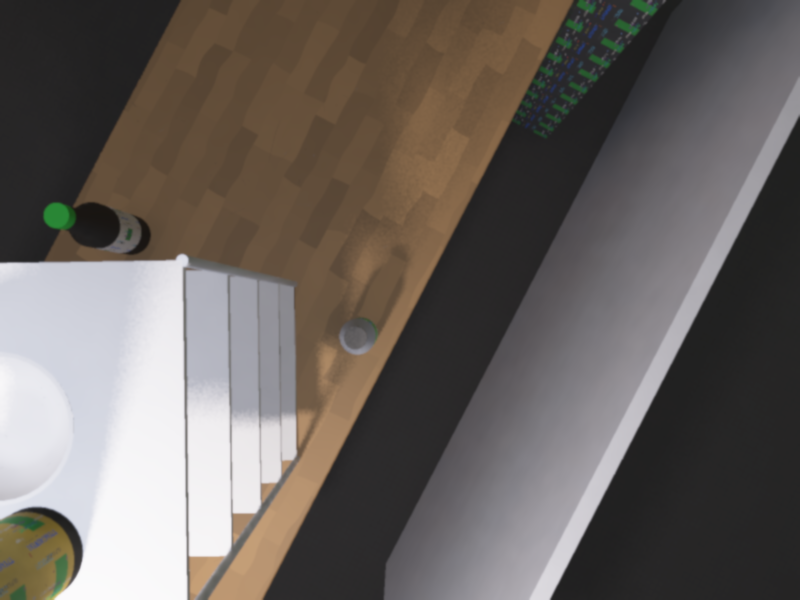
Question: ok so the spot at pixel (486, 48) and the bottle at (100, 227), which one is further away from the camera in this shot
Answer: The spot at pixel (486, 48)

Question: Estimate the distance between the camera and the spot at pixel (285, 393). In centimetres, please.
Answer: 105.3 centimetres

Question: I want to know how far the spot at pixel (230, 244) is from the spot at pixel (689, 535). In centimetres, please.
Answer: 149.6 centimetres

Question: How far does the spot at pixel (304, 417) lie from the point of view of this shot? In centimetres, please.
Answer: 106.2 centimetres

Question: Report the point-to-point distance between the spot at pixel (486, 48) and the bottle at (100, 227). In centimetres, please.
Answer: 61.3 centimetres

Question: depth of the spot at pixel (124, 225)
In centimetres, please.
Answer: 96.3 centimetres

